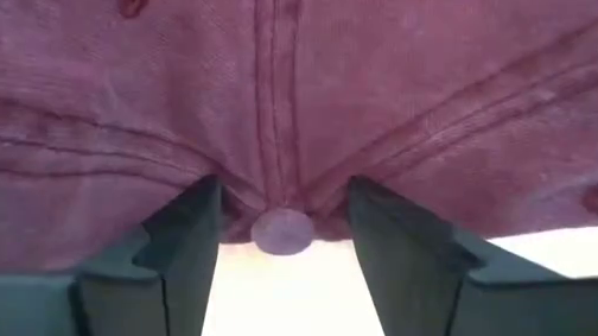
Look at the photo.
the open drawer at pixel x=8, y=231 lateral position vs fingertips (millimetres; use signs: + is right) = can't see any open drawer
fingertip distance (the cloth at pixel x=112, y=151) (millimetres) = 52
